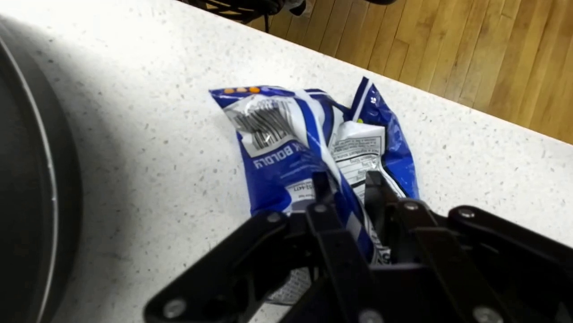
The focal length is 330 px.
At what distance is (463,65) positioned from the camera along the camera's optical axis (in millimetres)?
1183

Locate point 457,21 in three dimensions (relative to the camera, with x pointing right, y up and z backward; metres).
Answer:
(0.608, 0.493, -1.182)

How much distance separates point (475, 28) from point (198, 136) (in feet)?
4.303

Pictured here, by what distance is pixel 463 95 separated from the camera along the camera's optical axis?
1.184 metres

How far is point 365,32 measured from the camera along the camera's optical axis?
113.7 cm

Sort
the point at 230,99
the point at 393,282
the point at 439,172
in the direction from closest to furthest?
the point at 393,282 < the point at 230,99 < the point at 439,172

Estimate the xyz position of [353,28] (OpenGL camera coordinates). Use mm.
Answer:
(221, 447, -1132)

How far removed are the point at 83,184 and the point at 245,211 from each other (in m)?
0.098

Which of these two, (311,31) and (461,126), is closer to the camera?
(461,126)

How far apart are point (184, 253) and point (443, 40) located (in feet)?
4.088

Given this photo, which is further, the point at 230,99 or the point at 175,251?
the point at 175,251

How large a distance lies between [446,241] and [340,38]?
1128 millimetres

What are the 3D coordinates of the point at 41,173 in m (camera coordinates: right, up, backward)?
(-0.105, -0.007, -0.138)

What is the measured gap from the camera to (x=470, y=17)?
3.903 ft

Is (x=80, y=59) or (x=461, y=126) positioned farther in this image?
(x=461, y=126)

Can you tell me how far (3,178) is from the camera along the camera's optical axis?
188mm

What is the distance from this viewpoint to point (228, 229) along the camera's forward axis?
0.208m

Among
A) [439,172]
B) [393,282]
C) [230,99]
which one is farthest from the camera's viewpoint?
[439,172]

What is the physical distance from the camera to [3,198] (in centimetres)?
18.8

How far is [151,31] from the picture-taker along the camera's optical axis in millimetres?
200

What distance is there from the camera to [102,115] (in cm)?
19.7

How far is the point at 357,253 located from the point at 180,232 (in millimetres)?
144

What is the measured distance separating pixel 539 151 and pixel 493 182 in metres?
0.042
